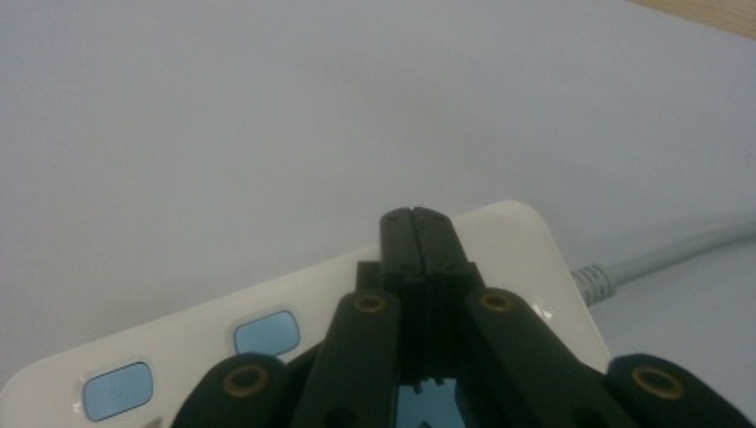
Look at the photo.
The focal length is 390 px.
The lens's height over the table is 150 mm.
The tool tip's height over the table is 41 mm.
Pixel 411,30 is 0 mm above the table.
